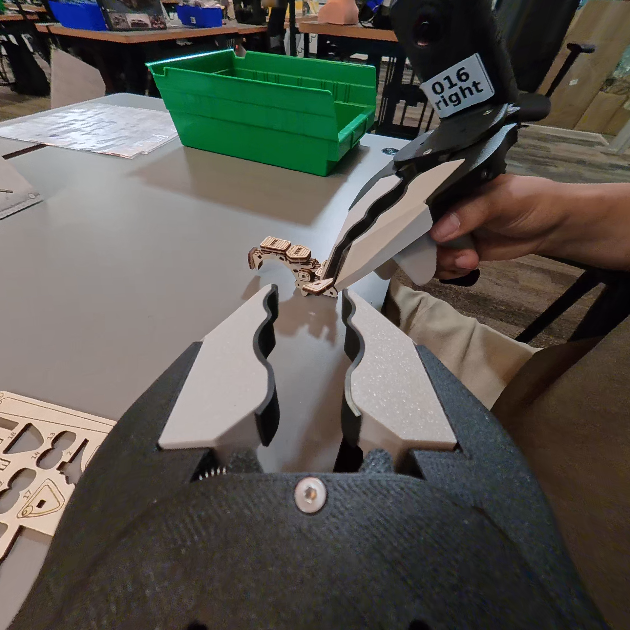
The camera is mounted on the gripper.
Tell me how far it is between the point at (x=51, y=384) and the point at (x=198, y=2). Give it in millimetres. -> 3185 millimetres.
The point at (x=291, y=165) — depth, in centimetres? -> 40.2 centimetres.
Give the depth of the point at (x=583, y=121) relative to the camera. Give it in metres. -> 2.899 metres.
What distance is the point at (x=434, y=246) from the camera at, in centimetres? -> 17.5 centimetres.
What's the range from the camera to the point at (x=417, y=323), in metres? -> 0.298 metres.
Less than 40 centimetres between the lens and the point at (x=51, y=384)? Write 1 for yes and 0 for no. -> 1
